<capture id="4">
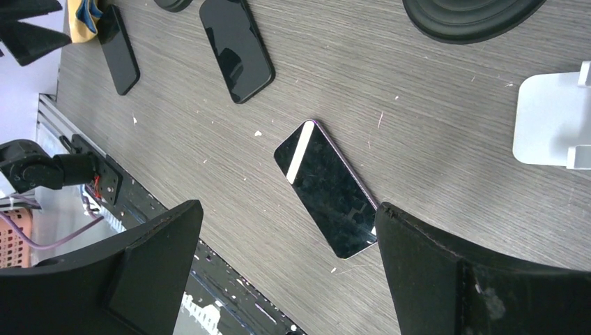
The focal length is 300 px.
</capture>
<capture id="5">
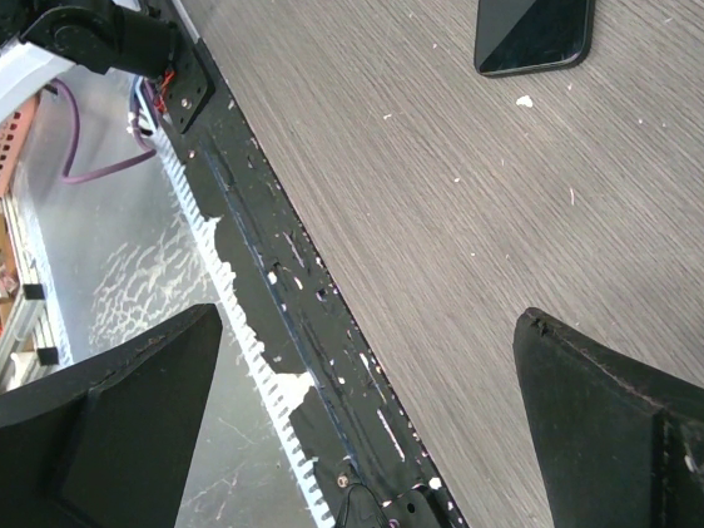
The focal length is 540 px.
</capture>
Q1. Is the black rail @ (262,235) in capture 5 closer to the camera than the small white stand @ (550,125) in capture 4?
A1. no

